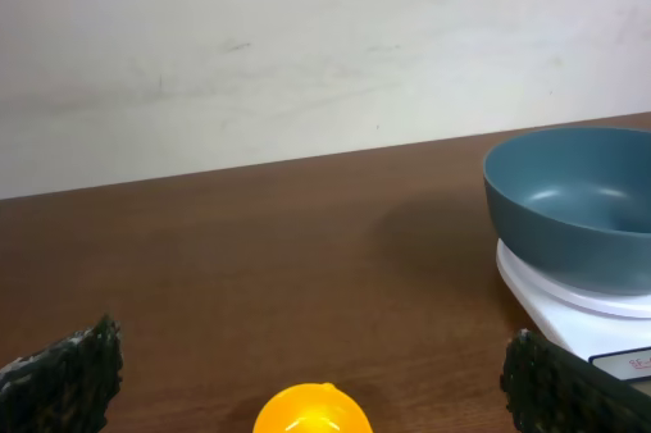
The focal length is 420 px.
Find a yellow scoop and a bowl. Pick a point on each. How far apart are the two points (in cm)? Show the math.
Yellow scoop: at (309, 408), depth ~ 24.1 cm
Bowl: at (608, 196), depth ~ 36.1 cm
Offset in the image plane ~ 28.7 cm
Depth offset = 36.1 - 24.1 = 12.0 cm
Straight-line distance = sqrt(offset in the image plane**2 + depth offset**2) = sqrt(28.7**2 + 12.0**2) = 31.1 cm
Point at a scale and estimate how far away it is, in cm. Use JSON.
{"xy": [650, 337], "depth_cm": 26.4}
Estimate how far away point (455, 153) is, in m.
0.591
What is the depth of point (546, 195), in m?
0.372
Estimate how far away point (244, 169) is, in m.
0.620
